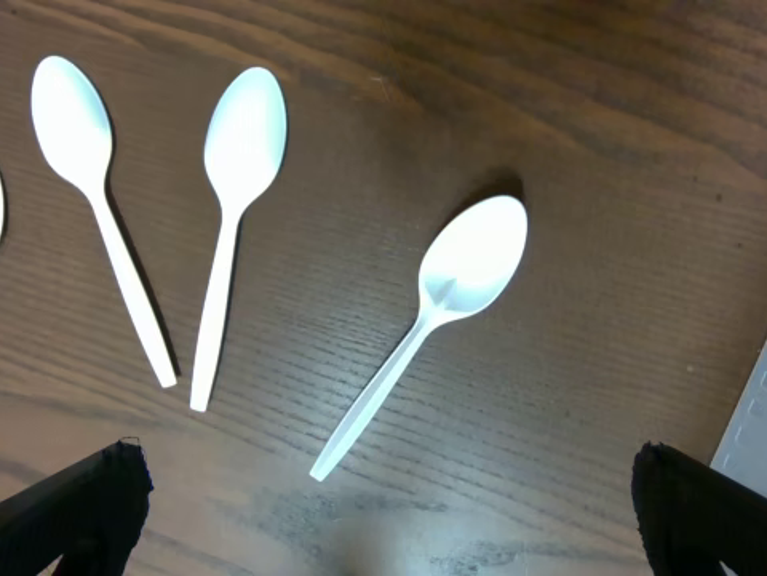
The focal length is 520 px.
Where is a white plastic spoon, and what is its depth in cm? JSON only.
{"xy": [473, 255], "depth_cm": 22.8}
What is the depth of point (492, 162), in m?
0.23
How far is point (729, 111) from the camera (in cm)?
21.9
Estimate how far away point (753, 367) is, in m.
0.23
